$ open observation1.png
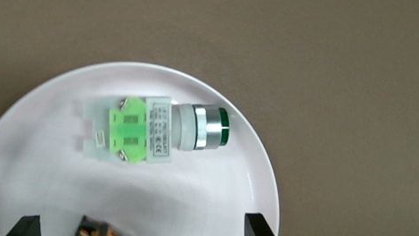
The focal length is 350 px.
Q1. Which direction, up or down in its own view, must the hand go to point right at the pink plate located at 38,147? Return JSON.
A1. {"estimate": "up"}

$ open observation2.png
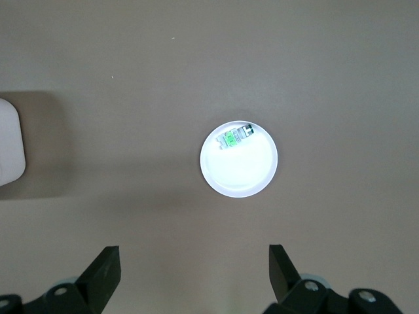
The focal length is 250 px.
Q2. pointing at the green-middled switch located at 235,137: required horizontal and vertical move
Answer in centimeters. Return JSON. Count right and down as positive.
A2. {"right_cm": 7.1, "down_cm": -5.7}

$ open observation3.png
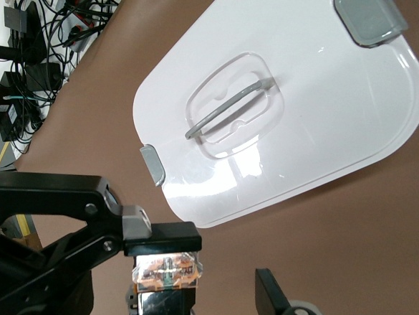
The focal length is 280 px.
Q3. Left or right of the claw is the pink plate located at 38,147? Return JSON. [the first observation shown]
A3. {"estimate": "left"}

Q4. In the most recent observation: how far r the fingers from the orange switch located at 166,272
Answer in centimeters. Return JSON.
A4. {"estimate_cm": 3.8}

